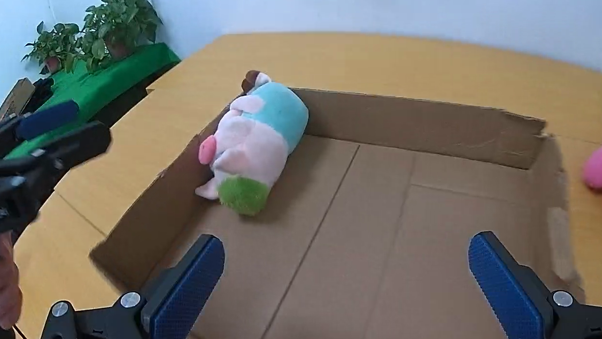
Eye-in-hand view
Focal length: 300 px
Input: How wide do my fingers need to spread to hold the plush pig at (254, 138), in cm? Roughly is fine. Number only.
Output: 9
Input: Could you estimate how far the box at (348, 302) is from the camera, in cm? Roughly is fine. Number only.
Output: 26
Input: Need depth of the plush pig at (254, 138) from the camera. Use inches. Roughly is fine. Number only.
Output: 13
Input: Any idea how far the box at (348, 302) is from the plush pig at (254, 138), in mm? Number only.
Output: 205
